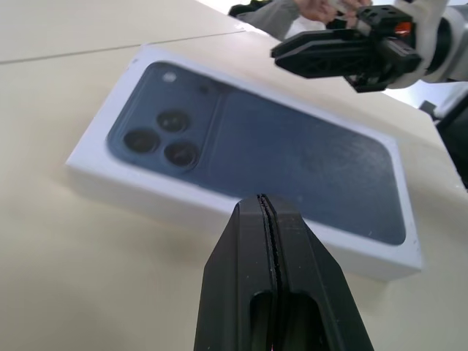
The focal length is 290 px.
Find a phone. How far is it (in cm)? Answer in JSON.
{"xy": [189, 127], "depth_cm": 15.2}
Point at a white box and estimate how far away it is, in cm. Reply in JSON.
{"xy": [176, 202], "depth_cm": 13.0}
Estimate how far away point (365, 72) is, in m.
0.223
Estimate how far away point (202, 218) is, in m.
0.136
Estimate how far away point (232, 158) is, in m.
0.148
